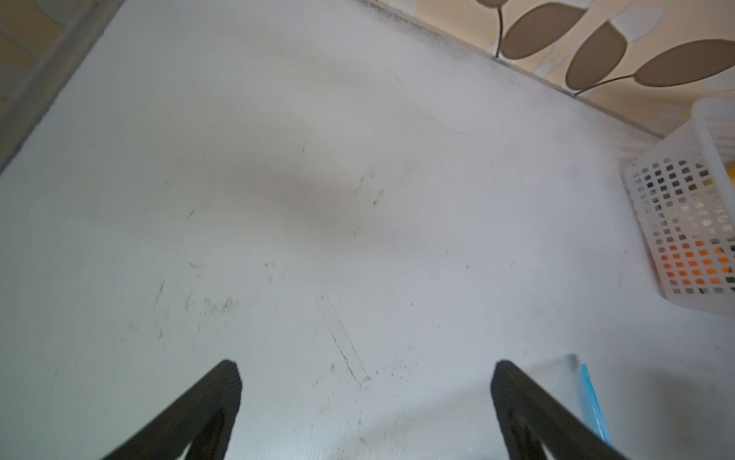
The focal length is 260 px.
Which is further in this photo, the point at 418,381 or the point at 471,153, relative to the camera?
the point at 471,153

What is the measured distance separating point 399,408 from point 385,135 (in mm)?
277

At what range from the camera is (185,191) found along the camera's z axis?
0.247 metres

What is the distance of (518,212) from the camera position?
1.103ft

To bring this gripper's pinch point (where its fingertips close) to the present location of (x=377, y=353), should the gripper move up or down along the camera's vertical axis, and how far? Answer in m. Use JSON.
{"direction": "down", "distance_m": 0.061}

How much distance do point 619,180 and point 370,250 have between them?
0.418m

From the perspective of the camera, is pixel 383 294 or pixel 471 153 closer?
pixel 383 294

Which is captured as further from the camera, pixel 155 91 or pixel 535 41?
pixel 535 41

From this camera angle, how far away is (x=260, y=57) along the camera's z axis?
0.995 ft

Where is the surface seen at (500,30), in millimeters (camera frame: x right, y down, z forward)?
(205, -288, 395)

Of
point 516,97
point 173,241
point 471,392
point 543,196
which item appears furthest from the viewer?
point 516,97

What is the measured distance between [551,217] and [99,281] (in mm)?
495

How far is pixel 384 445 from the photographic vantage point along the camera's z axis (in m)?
0.234

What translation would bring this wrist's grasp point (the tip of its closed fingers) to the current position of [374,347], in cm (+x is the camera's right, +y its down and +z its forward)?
(0.8, 5.6, 15.9)

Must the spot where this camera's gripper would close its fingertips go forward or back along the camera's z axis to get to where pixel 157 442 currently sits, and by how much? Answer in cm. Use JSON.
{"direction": "back", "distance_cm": 3.3}

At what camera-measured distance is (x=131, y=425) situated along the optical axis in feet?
0.647

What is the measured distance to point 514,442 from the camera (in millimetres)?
82

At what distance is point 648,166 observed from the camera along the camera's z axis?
361 millimetres

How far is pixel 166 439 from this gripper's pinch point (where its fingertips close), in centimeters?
5.8

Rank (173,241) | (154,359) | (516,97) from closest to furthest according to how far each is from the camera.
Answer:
(154,359)
(173,241)
(516,97)

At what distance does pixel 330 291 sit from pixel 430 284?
10.9 centimetres

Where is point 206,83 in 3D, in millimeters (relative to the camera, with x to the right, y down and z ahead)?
(-176, -150, 280)

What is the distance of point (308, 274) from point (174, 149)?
176 millimetres

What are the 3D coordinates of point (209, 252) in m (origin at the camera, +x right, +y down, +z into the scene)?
(-0.147, 0.019, 0.239)

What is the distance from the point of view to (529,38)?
0.396 metres

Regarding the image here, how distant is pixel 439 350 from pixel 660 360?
311 millimetres

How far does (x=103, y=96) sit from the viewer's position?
9.89 inches
